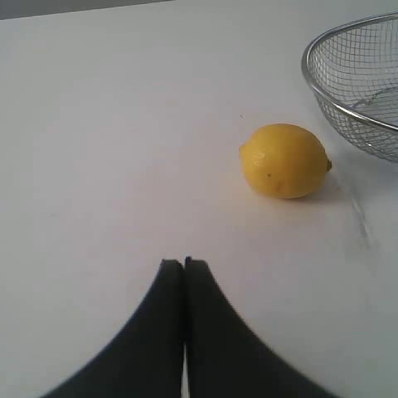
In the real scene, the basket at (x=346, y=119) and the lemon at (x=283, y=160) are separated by 6.6 cm, point to point.
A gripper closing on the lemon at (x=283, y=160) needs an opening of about 6.3 cm.
